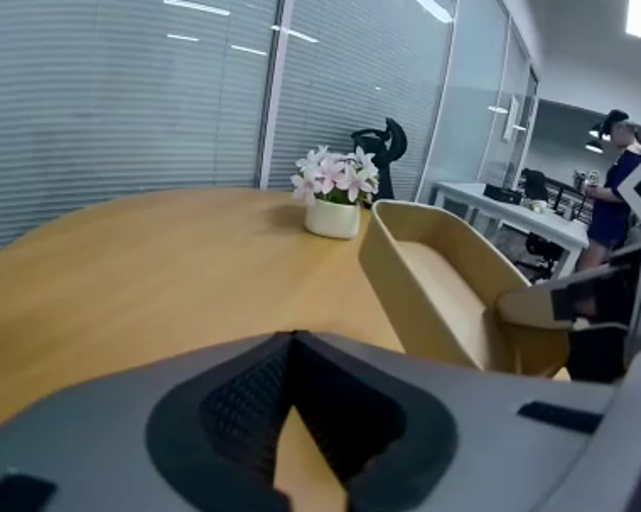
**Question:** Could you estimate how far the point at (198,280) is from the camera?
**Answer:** 328 millimetres

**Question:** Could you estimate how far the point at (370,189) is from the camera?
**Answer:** 466 millimetres

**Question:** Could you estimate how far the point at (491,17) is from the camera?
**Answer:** 1195 millimetres

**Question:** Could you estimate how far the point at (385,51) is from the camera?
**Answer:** 845 millimetres

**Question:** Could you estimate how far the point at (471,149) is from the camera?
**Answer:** 1747 millimetres

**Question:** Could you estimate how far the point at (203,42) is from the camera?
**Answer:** 487 millimetres

